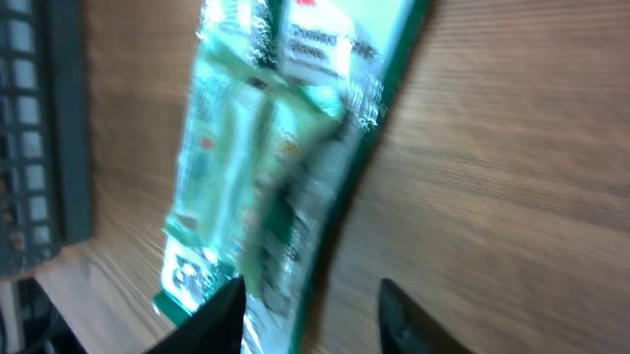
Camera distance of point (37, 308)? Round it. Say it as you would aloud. One hundred sixty-two centimetres
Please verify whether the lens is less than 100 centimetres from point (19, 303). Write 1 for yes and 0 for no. 0
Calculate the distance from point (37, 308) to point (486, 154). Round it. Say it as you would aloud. Two hundred twenty-one centimetres
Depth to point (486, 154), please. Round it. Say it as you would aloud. Twelve centimetres
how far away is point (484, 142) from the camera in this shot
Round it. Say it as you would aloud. Twelve centimetres
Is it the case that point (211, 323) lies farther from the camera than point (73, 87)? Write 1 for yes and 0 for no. 0
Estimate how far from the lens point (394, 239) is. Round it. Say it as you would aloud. Fifteen centimetres
